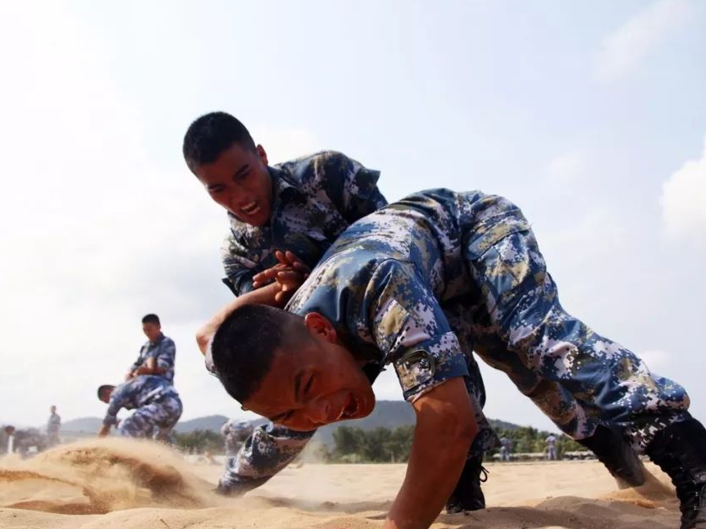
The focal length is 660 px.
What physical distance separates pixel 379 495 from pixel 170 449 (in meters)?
1.55

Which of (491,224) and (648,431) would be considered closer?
(648,431)

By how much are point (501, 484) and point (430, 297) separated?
12.2 feet

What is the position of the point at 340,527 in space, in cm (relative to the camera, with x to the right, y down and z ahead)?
(-4, 90, 225)

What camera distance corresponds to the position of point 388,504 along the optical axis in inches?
154

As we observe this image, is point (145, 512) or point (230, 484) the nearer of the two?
point (145, 512)

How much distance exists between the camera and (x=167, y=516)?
2540mm

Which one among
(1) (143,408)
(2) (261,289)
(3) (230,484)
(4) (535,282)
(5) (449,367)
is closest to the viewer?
(5) (449,367)

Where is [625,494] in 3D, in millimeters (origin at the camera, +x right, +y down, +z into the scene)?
(1365, 1154, 3259)

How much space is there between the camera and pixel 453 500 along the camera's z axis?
2.86 m

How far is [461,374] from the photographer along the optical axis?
1992 mm

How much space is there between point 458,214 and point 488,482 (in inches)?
142

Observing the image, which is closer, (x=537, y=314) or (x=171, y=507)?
(x=537, y=314)

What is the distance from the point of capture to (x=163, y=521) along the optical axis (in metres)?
2.44

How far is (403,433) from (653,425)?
20.7 m

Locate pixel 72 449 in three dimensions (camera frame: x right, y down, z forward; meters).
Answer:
(-1.73, 1.14, 4.10)

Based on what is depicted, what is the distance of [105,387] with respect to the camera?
870 cm

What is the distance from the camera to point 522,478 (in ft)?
19.5

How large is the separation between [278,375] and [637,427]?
44.4 inches

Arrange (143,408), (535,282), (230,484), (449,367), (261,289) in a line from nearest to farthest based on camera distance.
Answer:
1. (449,367)
2. (535,282)
3. (261,289)
4. (230,484)
5. (143,408)

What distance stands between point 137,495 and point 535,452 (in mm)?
13519

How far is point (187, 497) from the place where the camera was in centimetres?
364

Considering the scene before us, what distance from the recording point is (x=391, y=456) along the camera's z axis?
63.6ft
